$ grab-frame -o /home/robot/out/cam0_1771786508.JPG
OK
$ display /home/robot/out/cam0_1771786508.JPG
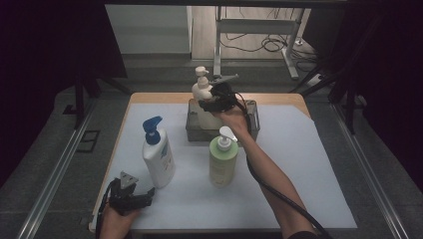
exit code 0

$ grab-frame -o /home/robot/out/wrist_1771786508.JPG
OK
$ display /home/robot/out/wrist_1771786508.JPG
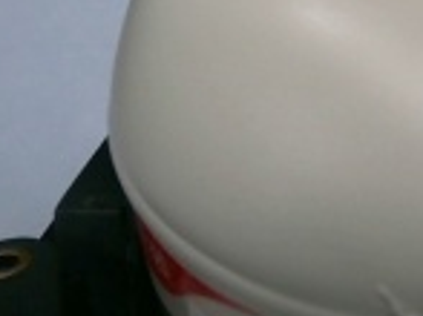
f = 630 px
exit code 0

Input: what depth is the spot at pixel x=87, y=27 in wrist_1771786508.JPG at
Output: Somewhere near 357mm.
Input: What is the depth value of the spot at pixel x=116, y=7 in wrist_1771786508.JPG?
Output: 364mm from the camera.
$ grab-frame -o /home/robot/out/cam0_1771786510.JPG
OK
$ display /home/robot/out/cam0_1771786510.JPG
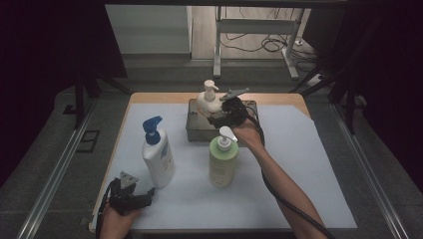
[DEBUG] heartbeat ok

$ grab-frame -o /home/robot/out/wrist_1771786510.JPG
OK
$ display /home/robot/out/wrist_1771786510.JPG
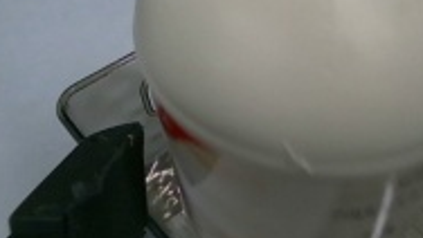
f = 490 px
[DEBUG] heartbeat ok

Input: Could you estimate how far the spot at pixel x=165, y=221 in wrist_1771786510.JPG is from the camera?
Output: Depth: 155mm.
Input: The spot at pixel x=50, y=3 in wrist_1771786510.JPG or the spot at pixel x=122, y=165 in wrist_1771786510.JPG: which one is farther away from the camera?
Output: It would be the spot at pixel x=50, y=3 in wrist_1771786510.JPG.
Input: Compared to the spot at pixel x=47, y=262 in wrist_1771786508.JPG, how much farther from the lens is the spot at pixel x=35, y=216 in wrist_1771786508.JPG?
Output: I'd say 220mm.
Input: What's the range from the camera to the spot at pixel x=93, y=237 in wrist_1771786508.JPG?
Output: Roughly 78mm from the viewpoint.
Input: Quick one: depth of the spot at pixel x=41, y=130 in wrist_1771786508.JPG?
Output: I'd estimate 320mm.
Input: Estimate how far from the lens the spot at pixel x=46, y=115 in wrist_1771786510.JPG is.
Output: It's 282mm away.
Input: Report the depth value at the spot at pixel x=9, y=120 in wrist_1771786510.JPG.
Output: I'd say 282mm.
